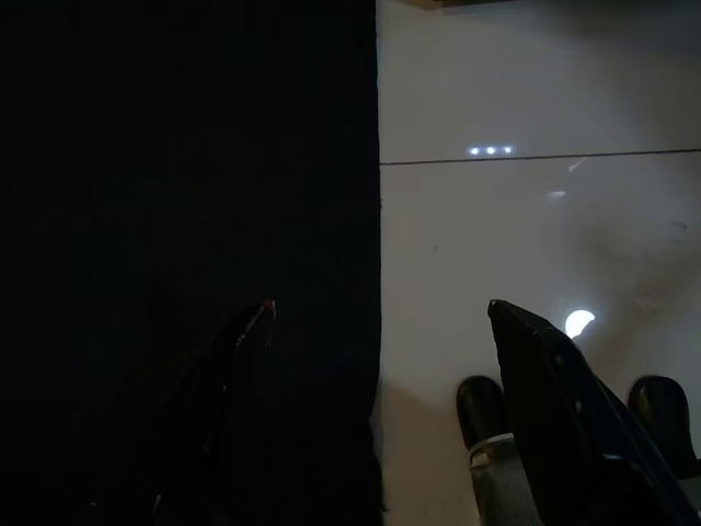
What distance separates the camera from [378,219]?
0.668 metres

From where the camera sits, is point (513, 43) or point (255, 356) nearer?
point (255, 356)

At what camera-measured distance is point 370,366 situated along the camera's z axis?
2.045 feet

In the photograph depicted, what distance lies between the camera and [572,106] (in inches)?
33.42

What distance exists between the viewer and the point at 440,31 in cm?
83.0

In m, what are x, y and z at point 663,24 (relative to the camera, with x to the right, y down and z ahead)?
(0.617, -0.484, 0.875)

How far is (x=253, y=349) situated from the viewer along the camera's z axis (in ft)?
0.303

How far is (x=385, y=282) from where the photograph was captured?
0.648 m

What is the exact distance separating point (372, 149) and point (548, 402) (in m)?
0.665

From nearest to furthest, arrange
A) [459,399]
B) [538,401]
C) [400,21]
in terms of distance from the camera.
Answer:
[538,401] → [459,399] → [400,21]

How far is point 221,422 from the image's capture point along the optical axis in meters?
0.073

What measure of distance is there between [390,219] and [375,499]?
0.394m

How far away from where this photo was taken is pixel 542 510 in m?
0.083

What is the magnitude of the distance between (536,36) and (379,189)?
49.3 centimetres

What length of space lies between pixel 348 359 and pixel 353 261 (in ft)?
0.468

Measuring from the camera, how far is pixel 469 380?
0.608 metres

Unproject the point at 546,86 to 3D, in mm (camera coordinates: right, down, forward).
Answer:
(372, -349, 849)

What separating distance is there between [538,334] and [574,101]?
0.924m

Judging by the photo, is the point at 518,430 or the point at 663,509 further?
the point at 518,430

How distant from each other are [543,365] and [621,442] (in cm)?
1.8

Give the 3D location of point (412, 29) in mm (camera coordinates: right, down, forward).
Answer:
(108, -445, 821)

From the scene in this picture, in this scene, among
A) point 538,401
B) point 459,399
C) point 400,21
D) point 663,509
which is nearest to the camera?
point 663,509

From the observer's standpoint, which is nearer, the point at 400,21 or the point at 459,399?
the point at 459,399
